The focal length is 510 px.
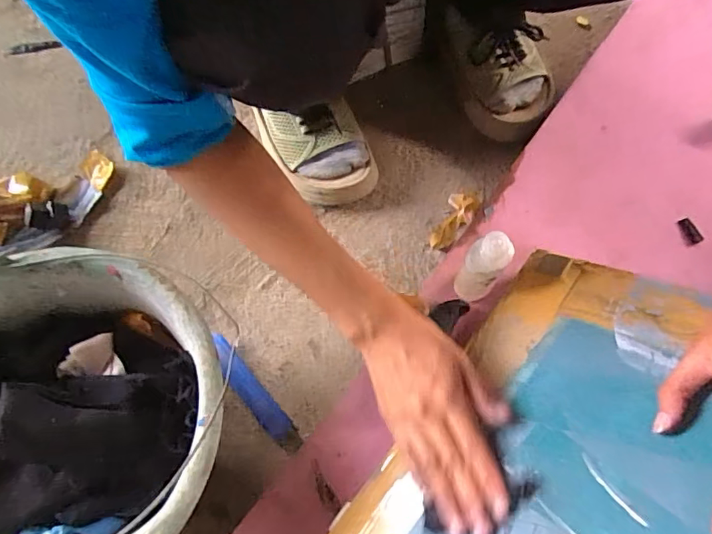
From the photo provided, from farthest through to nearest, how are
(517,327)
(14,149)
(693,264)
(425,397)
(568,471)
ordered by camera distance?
(14,149), (693,264), (517,327), (425,397), (568,471)

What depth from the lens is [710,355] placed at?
298mm

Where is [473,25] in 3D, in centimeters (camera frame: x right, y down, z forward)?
(13.2, -27.1, 56.6)

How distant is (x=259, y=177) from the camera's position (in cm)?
37.2

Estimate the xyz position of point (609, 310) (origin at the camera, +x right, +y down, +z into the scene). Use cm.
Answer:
(19.2, 3.3, 37.8)

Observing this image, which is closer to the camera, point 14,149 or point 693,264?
point 693,264

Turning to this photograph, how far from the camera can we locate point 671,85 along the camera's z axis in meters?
0.547

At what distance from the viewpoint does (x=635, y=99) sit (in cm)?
54.5

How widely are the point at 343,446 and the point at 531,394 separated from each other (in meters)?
0.161

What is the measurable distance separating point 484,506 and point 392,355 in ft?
0.382

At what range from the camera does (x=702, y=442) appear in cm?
29.0

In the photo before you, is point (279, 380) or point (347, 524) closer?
point (347, 524)

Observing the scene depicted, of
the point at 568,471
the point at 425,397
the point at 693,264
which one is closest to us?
the point at 568,471

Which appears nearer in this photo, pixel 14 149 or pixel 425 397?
pixel 425 397

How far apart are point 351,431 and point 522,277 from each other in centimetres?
19.9

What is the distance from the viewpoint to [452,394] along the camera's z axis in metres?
0.356

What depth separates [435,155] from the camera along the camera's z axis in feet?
1.941

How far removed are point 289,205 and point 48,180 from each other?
0.371m

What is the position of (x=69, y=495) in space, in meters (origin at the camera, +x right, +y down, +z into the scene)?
(-0.208, 0.166, 0.373)

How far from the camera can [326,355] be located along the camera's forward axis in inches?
19.92

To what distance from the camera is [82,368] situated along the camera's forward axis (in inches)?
16.24

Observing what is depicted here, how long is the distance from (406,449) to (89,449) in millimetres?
234

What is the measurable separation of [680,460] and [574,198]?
0.282m
